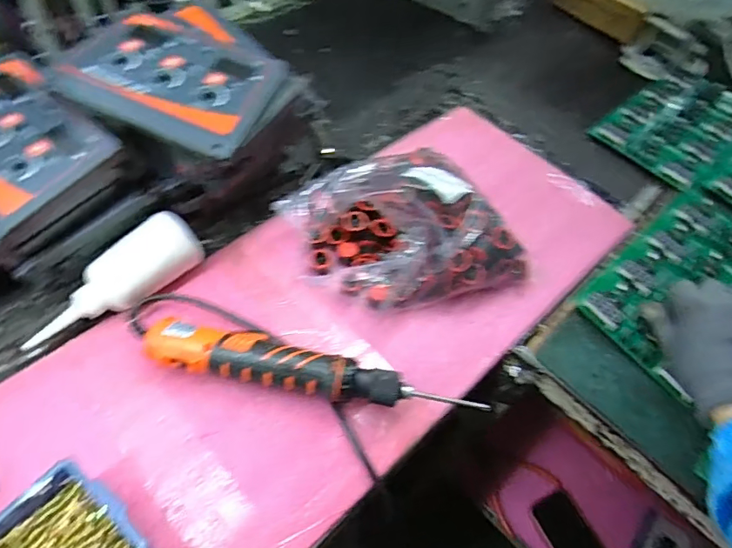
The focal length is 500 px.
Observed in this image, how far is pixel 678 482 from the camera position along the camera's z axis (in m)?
0.459

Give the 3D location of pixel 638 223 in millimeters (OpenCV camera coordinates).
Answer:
(323, -59, 596)

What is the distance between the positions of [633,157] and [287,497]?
57.8 cm

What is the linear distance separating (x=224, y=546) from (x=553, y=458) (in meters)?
0.630

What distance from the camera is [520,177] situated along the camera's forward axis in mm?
621

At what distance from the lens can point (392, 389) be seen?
1.425 feet

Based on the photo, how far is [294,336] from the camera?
49.0cm

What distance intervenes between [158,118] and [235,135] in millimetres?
74

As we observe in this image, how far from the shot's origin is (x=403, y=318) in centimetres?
52.3

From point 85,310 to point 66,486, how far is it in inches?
6.35

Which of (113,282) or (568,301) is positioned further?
(568,301)

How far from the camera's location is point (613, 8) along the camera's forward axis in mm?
766

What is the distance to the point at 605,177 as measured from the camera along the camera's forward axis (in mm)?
652

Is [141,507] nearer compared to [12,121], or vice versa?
[141,507]

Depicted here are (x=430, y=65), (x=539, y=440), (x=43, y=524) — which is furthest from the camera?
(x=539, y=440)

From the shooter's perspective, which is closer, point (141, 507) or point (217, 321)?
point (141, 507)

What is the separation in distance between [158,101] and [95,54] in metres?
0.089

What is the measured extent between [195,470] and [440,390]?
231 millimetres

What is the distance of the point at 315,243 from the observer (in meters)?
0.535

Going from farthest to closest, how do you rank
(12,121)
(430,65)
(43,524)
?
(430,65) → (12,121) → (43,524)

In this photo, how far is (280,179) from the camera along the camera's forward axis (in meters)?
0.592

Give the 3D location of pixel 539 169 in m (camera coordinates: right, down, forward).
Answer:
(0.217, -0.131, 0.628)

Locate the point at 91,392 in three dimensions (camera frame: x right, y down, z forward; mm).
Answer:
(-245, 106, 444)
